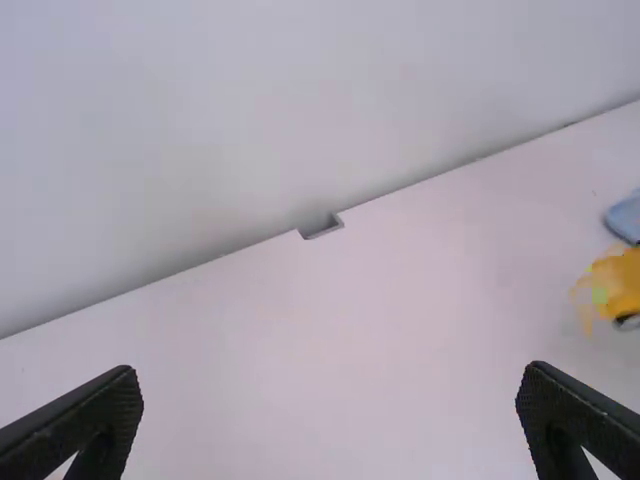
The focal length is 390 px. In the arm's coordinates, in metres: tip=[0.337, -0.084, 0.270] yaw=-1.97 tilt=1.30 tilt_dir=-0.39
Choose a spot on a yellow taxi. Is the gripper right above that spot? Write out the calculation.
Yellow taxi: at (619, 283)
Going straight down, the gripper lands: below the image
Gap right in the image ≈ 0.235 m
Gap up in the image ≈ 0.170 m
Image right, in the arm's axes = (cos(yaw), sin(yaw)) = (cos(-1.97), sin(-1.97)) = (-0.389, -0.921)
Image up, in the arm's axes = (-sin(yaw), cos(yaw)) = (0.921, -0.389)
Move = gap right × image right + gap up × image up = 0.235 × (-0.389, -0.921) + 0.170 × (0.921, -0.389) = (0.065, -0.283) m
New position = tip + move = (0.337, -0.084) + (0.065, -0.283) = (0.402, -0.367) m
Length of the move = √(0.065² + (-0.283)²) = 0.290 m
Lined up (within 0.02 m)? 0.290 ≥ 0.02, so no
